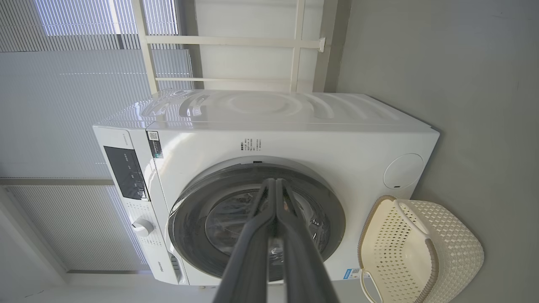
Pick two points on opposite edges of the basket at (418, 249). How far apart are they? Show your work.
True span ≈ 27.3 cm
Edges: (358, 249), (482, 249)
Span in pixels = 482 - 358 = 124 px
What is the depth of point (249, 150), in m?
0.450
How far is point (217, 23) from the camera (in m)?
1.069
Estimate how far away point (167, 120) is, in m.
0.458
